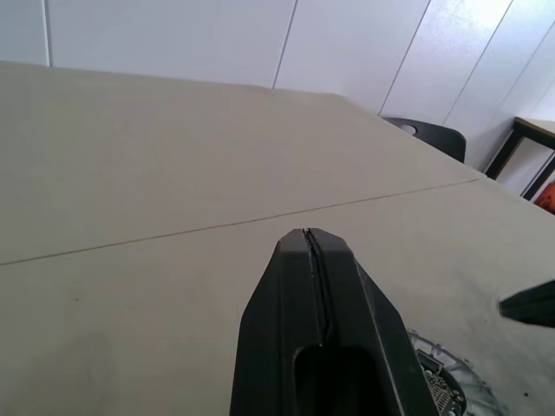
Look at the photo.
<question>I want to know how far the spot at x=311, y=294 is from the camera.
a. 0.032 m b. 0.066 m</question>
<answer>b</answer>
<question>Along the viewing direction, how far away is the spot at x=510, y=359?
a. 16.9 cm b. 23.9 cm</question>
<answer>b</answer>
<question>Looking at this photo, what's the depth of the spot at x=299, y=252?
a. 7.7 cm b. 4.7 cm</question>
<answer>a</answer>
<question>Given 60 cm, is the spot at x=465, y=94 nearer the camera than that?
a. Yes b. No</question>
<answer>b</answer>
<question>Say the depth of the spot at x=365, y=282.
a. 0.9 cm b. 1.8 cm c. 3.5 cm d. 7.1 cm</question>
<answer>d</answer>
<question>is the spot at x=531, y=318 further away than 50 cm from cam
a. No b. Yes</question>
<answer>a</answer>
